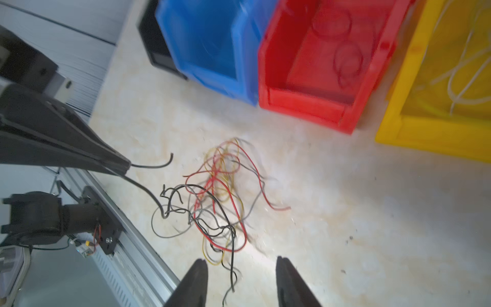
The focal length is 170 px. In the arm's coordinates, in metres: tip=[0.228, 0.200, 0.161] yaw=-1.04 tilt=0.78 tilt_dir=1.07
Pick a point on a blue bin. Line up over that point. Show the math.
Blue bin: pixel (213, 31)
Spot straight below the gripper: (295, 225)
Error right in the image: about -0.113 m
Error up in the image: about 0.293 m
Image right, in the arm's axes = (cos(yaw), sin(yaw)) = (cos(-1.04), sin(-1.04)) = (0.506, -0.862)
Image up, in the arm's axes = (-sin(yaw), cos(yaw)) = (0.862, 0.506)
Move = error right * image right + error up * image up = -0.113 * (0.506, -0.862) + 0.293 * (0.862, 0.506) = (0.195, 0.246) m
Goal = tip + move = (0.228, 0.200) + (0.195, 0.246) = (0.423, 0.446) m
Distance to move = sqrt(0.195^2 + 0.246^2) = 0.314 m
Already lined up (within 0.02 m)? 0.314 >= 0.02, so no
